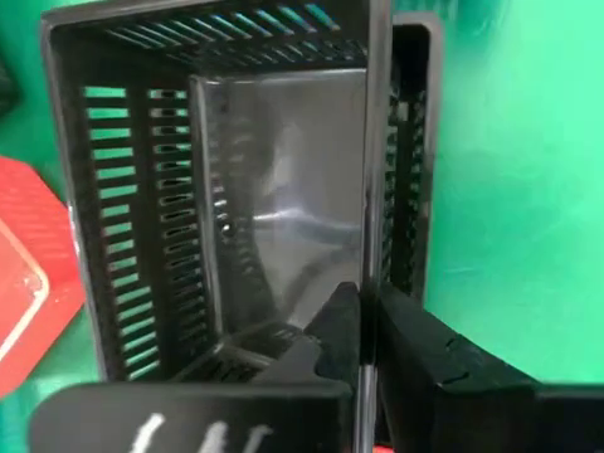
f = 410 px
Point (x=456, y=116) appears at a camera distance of 18.3 cm.
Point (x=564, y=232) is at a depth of 17.2 cm.
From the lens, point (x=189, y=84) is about 17.3 cm away.
